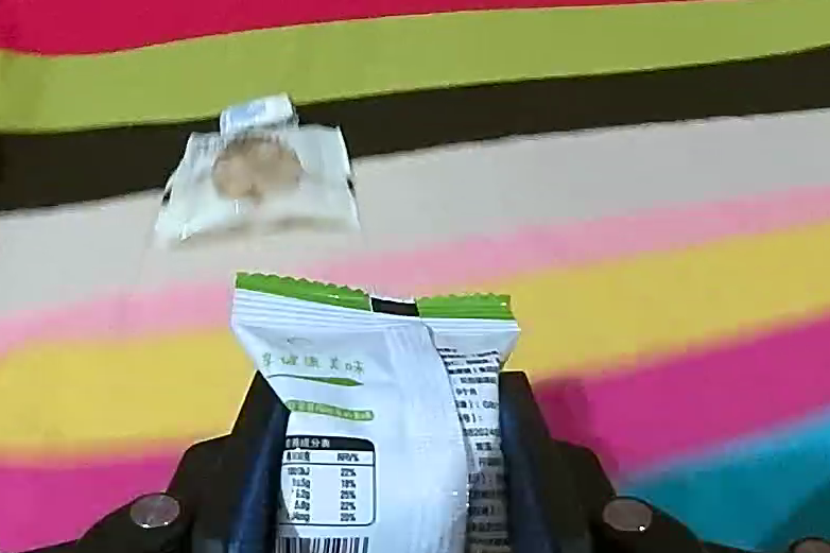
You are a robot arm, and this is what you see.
Prompt: What's the depth to the striped cloth (centimeters)?
Response: 29.3 centimetres

Prompt: width of the small white snack packet @ column 271, row 169 (centimeters)?
Response: 8.1 centimetres

Prompt: distance camera the small white snack packet @ column 271, row 169
I need it in centimeters.
Response: 28.6 centimetres

